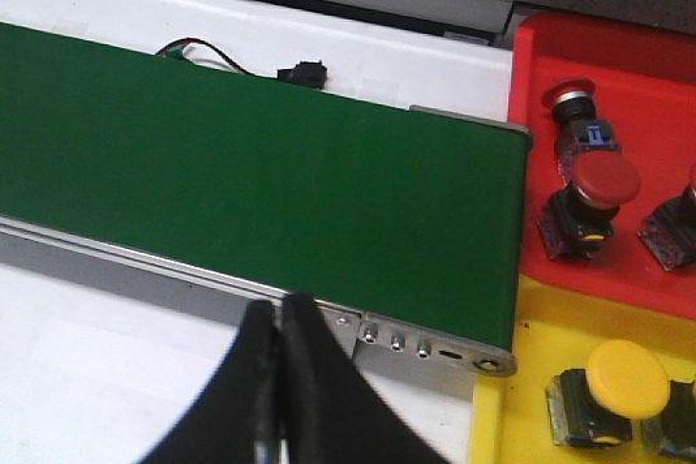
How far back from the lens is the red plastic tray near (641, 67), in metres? 0.52 metres
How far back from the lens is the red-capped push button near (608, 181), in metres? 0.38 metres
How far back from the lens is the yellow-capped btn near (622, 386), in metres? 0.31 metres
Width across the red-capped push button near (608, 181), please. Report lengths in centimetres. 4 centimetres
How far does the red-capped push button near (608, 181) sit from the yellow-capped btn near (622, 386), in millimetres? 123 millimetres
